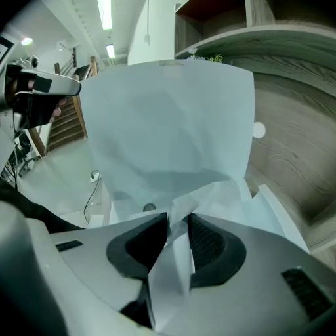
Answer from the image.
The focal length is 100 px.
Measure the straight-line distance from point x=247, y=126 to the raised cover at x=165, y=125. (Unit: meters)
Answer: Approx. 0.159 m
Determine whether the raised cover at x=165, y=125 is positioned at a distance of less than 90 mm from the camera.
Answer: No
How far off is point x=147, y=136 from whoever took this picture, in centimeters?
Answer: Approx. 15.1 cm
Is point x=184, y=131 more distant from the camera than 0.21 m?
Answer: No
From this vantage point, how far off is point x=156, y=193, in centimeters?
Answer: Approx. 19.9 cm
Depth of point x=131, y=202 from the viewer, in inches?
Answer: Approx. 7.8 in
